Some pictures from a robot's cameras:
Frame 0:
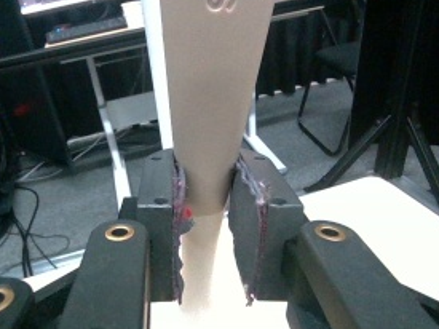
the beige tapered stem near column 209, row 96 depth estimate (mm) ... 78
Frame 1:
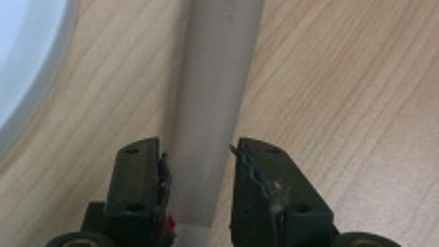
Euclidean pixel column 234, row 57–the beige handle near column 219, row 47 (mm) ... 6
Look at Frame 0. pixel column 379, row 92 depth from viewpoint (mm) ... 1449
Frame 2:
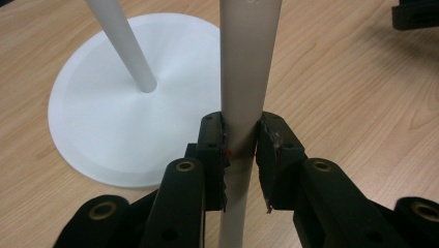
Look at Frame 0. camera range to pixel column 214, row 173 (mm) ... 95
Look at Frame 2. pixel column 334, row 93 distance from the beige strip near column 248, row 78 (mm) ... 184
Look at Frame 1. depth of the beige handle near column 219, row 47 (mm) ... 143
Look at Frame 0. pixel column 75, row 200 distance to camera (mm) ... 1520
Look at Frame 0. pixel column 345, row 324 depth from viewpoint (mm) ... 57
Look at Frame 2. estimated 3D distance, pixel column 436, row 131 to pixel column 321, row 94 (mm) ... 106
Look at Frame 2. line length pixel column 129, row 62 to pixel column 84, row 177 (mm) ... 115
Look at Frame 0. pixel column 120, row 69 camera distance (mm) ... 1647
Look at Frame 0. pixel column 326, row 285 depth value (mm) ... 64
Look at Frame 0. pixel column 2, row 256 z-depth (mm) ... 1242
